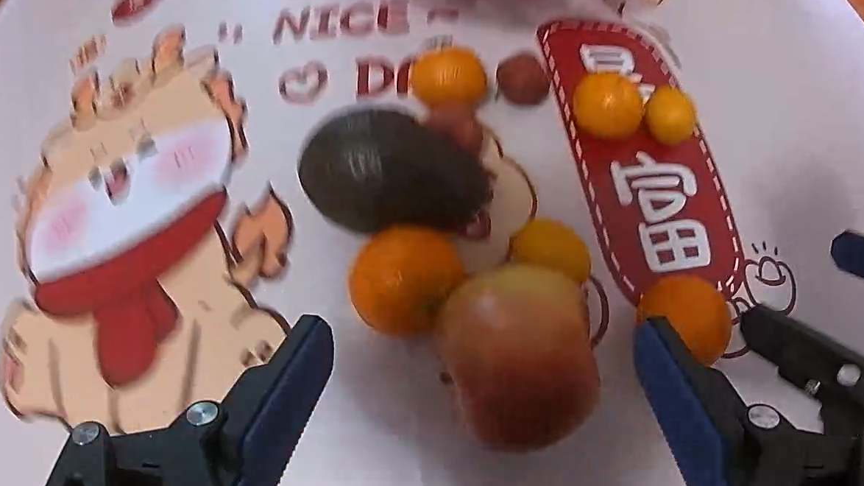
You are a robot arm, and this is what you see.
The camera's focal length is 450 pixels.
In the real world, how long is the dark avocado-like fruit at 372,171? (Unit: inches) 3.1 in
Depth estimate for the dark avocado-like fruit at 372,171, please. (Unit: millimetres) 172 mm
